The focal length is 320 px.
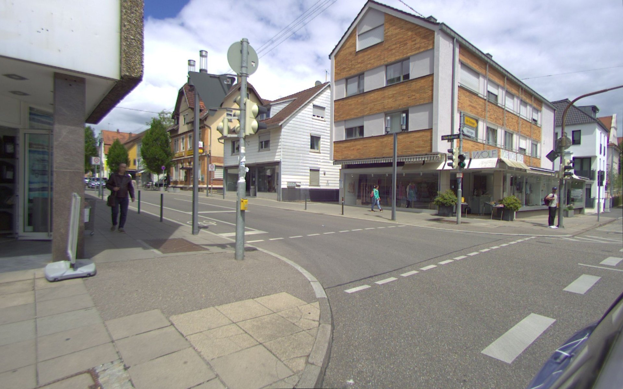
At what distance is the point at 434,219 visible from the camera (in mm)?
14731

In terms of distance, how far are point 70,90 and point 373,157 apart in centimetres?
1702

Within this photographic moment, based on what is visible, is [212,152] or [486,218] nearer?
[486,218]

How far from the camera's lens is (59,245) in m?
4.94

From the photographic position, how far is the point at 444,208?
663 inches

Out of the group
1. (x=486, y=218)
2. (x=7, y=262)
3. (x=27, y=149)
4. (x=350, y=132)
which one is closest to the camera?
(x=7, y=262)

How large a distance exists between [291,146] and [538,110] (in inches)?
880

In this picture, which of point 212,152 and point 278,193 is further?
point 212,152

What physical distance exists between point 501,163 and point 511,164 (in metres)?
1.42

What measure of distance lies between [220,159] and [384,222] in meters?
28.5

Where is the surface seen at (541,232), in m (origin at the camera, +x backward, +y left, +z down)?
(-11.47, -8.34, 1.42)

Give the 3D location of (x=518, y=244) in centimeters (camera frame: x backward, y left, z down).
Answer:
(-885, -580, 141)

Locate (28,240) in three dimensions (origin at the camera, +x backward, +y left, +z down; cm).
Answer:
(-650, 563, 97)

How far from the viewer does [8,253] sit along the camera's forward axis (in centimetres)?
542

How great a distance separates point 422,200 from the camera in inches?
815

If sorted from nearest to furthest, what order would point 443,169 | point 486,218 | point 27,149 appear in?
point 27,149, point 486,218, point 443,169

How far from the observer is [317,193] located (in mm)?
27759

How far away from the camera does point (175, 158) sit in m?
43.9

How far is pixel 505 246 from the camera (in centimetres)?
836

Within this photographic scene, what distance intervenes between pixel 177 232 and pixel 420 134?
1373cm

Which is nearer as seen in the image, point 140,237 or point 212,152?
point 140,237

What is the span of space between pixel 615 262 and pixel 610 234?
790 cm

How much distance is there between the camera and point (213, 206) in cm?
1866
